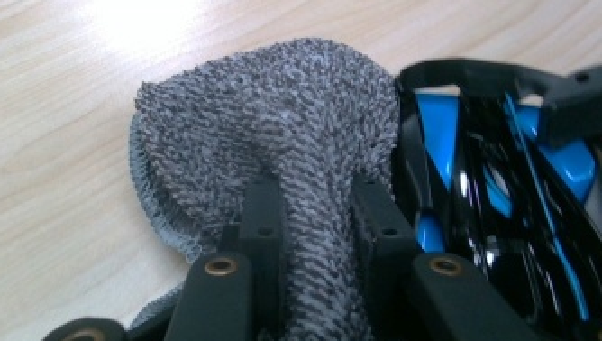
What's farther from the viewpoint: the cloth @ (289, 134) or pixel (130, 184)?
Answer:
pixel (130, 184)
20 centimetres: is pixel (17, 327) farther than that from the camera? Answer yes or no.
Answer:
no
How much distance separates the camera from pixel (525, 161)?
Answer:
roughly 11.5 centimetres
